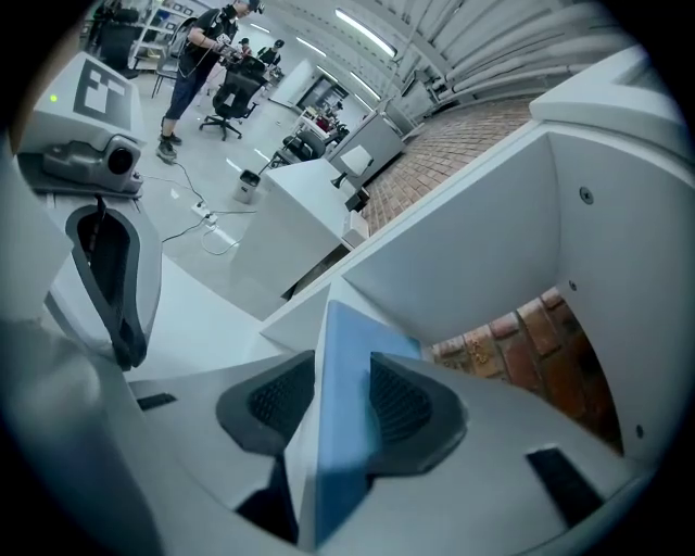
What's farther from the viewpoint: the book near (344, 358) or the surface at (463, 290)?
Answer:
The surface at (463, 290).
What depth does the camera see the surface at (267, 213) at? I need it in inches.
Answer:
31.3 inches.
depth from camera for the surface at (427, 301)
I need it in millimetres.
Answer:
179 millimetres.
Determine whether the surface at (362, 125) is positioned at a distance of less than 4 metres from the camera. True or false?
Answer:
True.
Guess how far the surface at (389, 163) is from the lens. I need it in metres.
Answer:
1.831 metres.
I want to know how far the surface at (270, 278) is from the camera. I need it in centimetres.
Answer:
111.3 centimetres.
